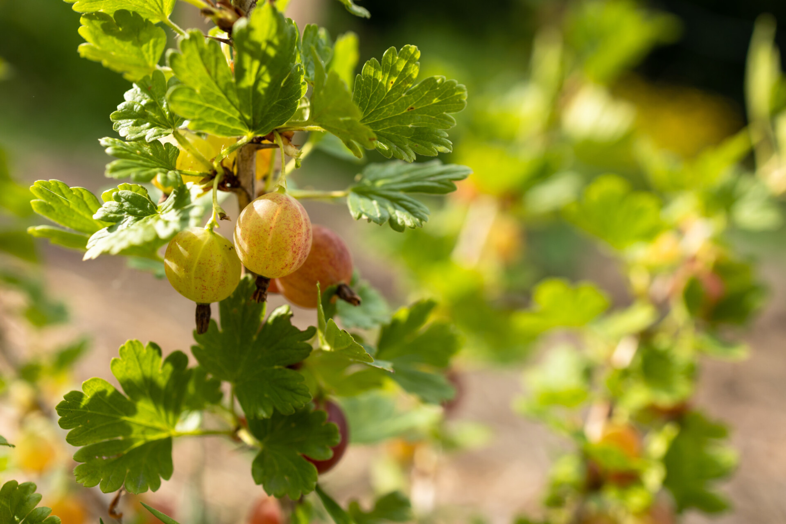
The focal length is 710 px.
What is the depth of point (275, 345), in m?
0.176
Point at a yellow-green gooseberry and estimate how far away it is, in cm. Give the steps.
Position in the image: (274, 235)
Edge pixels: (267, 277), (280, 193)
Apparent size = √((280 - 267)² + (277 - 193)²) = 85 px
Actual size ≈ 1.9 cm
Distance from the camera = focal length · actual size / apparent size = 710 · 1.9 / 85 = 15.9 cm
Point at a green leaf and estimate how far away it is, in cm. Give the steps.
Position in the image: (127, 420)
Edge pixels: (98, 485), (160, 348)
Apparent size = √((160 - 98)² + (485 - 348)²) = 150 px
Actual size ≈ 3.7 cm
Distance from the camera = focal length · actual size / apparent size = 710 · 3.7 / 150 = 17.5 cm
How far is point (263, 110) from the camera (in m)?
0.155
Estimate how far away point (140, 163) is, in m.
0.156
